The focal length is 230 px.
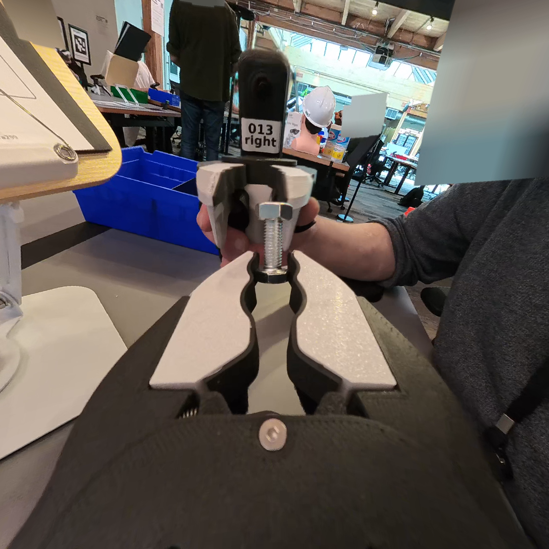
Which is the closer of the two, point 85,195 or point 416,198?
point 85,195

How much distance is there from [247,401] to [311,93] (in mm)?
1812

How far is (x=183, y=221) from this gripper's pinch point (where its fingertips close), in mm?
292

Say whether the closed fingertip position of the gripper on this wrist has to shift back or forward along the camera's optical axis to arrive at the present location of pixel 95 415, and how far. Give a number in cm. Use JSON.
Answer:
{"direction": "back", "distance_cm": 8.7}

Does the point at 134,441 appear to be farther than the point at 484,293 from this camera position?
No

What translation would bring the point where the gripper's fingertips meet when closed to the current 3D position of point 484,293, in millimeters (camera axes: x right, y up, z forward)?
(239, -33, 119)

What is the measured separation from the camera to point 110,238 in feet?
1.266

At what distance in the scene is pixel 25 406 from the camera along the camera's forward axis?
0.180 metres

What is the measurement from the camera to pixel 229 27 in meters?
1.899

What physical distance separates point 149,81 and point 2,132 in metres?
3.549

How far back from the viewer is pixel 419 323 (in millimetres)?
391

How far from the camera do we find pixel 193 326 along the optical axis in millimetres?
79

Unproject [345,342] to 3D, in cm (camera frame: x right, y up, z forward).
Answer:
(2.3, -2.2, 7.4)

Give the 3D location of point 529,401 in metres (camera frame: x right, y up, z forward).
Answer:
(0.220, -0.109, 0.198)

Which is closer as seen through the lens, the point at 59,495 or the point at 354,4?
the point at 59,495

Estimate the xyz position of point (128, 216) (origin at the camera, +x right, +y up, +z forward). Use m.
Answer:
(-0.247, 0.097, 0.389)

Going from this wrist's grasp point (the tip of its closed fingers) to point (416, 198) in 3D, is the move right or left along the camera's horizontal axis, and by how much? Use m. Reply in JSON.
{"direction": "right", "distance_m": 2.820}

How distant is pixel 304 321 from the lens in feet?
0.268

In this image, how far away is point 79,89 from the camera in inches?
8.05

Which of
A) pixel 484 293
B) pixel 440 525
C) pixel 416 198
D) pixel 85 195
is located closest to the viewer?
pixel 440 525

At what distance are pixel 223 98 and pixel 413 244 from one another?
251.8 centimetres

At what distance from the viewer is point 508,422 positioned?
20.4 centimetres

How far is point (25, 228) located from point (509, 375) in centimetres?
64.6

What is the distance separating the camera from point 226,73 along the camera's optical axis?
2.060 m

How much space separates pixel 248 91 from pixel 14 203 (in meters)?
0.198

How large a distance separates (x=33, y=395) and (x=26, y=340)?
0.063m

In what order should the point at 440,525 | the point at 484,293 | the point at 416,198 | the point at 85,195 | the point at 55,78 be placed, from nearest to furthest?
1. the point at 440,525
2. the point at 55,78
3. the point at 484,293
4. the point at 85,195
5. the point at 416,198
